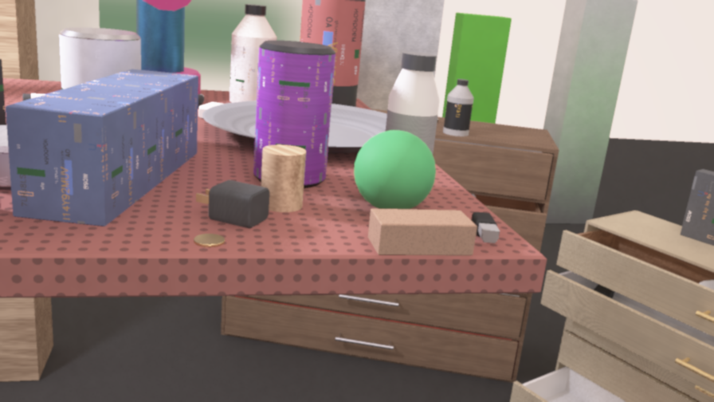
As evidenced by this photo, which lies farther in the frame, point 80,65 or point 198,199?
point 80,65

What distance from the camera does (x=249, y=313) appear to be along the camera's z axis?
198.9 cm

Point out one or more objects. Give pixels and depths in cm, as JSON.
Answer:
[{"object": "ball", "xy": [394, 171], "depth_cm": 51.4}, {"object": "can", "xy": [295, 103], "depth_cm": 56.1}, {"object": "box", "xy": [100, 144], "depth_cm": 44.6}, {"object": "bottle", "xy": [248, 53], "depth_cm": 92.5}]

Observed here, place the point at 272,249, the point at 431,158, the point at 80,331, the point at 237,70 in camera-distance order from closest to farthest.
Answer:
the point at 272,249
the point at 431,158
the point at 237,70
the point at 80,331

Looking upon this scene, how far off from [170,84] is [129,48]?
9.1 cm

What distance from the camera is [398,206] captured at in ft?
1.742

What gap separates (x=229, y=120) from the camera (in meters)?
0.784

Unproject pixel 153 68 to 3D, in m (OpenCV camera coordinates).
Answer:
(-0.283, -0.185, 0.929)

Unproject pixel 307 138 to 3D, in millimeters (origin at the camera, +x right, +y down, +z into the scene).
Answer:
(-42, -54, 574)

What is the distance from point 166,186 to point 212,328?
1.588 meters

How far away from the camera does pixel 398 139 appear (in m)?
0.523

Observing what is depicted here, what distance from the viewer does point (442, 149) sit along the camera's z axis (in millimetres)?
1755

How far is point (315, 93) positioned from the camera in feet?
1.853

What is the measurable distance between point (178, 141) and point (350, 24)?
39.0cm

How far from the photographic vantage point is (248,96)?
3.095ft

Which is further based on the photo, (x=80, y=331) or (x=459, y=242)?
(x=80, y=331)

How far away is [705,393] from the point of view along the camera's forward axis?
1486mm

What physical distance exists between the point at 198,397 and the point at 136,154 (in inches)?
53.44
